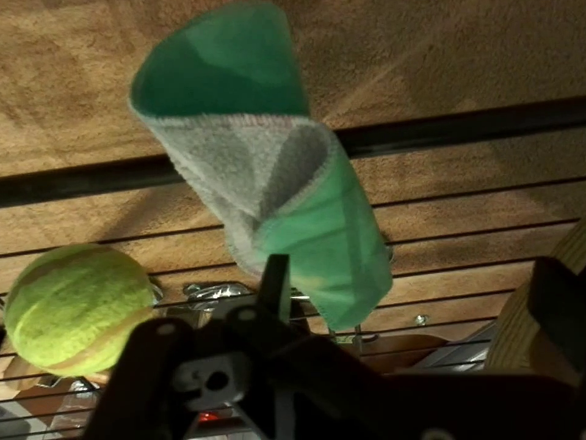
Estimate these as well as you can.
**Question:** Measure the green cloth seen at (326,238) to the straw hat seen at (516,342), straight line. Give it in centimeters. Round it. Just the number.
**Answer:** 10

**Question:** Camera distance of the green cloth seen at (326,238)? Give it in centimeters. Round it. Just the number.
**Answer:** 19

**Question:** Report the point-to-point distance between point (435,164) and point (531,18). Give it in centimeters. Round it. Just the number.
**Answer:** 13

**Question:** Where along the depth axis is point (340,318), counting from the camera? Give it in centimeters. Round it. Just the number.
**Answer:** 21

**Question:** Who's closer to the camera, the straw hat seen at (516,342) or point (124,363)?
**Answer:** point (124,363)

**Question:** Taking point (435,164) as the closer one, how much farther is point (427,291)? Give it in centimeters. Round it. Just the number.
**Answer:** 12

